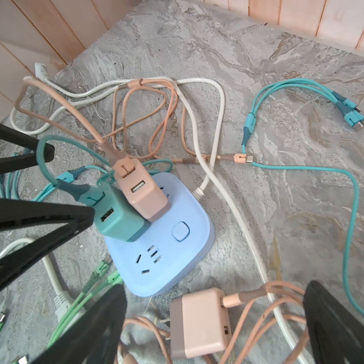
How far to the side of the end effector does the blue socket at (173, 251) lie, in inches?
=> 1.3 left
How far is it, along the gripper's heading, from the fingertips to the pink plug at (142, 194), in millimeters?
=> 82
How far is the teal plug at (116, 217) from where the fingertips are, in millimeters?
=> 104
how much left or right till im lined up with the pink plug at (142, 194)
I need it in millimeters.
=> 54 left
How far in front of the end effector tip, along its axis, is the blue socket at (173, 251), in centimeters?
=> 7.9
